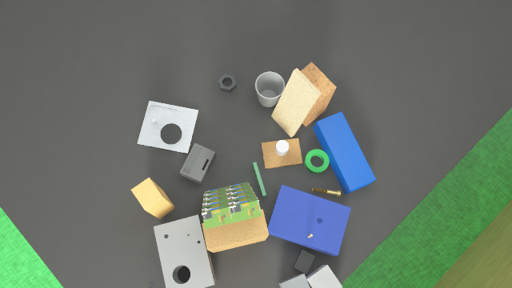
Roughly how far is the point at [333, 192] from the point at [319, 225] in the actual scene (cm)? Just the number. 10.0
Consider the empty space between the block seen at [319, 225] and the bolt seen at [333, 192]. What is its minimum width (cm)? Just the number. 1.7
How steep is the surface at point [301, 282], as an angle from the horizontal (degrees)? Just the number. 0
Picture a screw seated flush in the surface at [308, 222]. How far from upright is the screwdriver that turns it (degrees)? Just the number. 0
